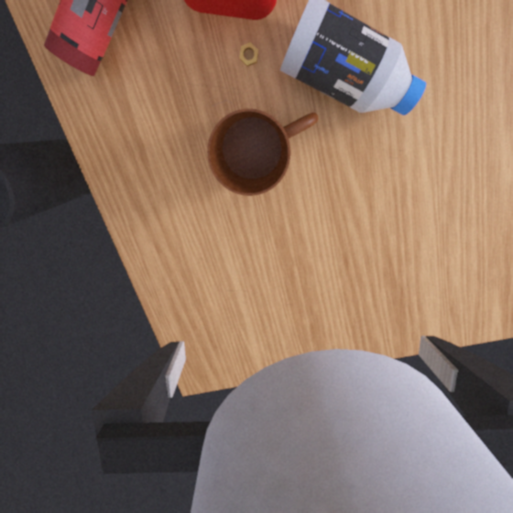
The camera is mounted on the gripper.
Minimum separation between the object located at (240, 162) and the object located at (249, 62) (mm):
42 mm
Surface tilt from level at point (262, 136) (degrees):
0°
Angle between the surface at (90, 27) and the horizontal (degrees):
38°
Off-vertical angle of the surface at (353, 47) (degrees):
81°
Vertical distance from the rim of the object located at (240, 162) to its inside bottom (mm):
58 mm
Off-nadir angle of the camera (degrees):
22°
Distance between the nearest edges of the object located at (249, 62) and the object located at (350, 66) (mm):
24 mm
